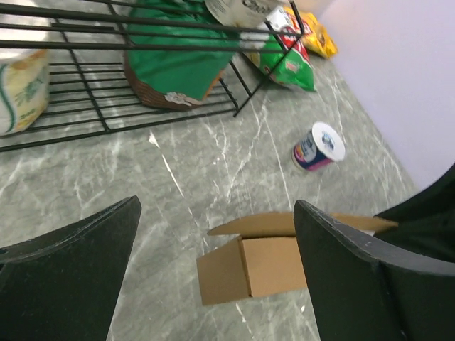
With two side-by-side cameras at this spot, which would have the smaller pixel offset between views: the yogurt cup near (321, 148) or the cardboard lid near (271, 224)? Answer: the yogurt cup
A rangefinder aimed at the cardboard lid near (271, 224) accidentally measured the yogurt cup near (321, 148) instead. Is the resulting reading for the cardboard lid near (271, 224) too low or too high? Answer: too high
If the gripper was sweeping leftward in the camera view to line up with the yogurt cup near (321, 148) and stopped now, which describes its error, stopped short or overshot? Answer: overshot
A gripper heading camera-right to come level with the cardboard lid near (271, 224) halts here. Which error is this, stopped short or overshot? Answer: stopped short
